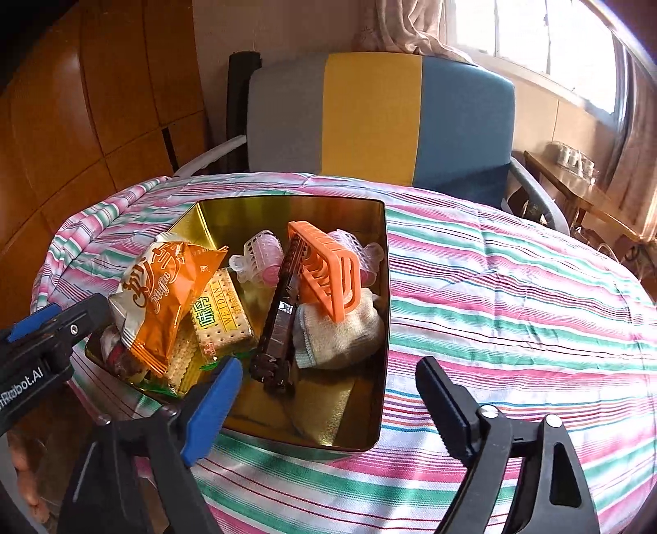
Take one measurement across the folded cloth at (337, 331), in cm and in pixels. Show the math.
Actual span ≈ 6.7 cm
Edges: (293, 343), (381, 321)
Span in the image = sqrt((381 - 293)^2 + (343 - 321)^2) = 91 px
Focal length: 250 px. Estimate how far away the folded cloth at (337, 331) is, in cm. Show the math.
Depth = focal length * actual span / span in the image = 250 * 6.7 / 91 = 18.4 cm
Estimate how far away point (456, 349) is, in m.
0.211
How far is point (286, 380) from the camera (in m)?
0.166
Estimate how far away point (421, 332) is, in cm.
22.5
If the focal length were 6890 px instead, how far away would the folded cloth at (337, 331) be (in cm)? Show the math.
Depth = focal length * actual span / span in the image = 6890 * 6.7 / 91 = 507.3 cm
